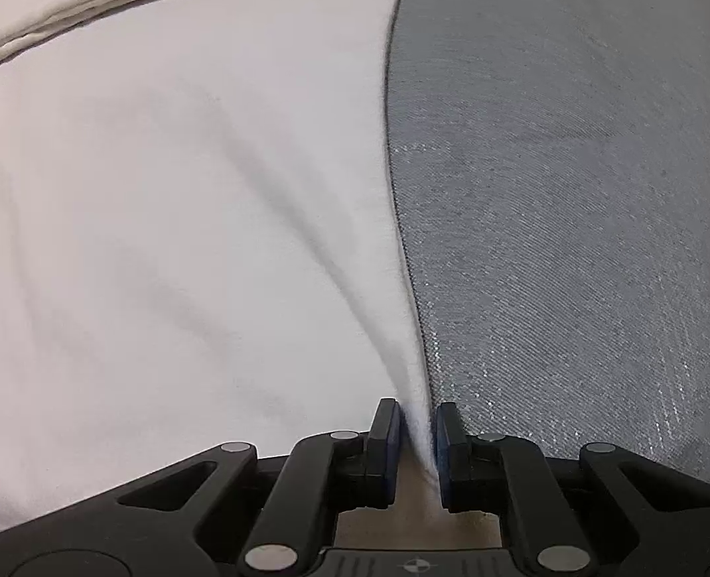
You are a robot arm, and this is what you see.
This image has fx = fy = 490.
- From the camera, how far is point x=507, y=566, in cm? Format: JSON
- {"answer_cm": 5.4}
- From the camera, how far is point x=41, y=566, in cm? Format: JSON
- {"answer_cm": 4.9}
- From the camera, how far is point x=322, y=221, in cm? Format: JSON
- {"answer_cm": 19.8}
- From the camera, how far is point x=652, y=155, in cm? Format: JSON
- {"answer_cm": 19.0}
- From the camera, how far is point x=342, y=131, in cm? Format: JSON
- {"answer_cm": 21.4}
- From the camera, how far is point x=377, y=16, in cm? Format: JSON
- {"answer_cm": 24.3}
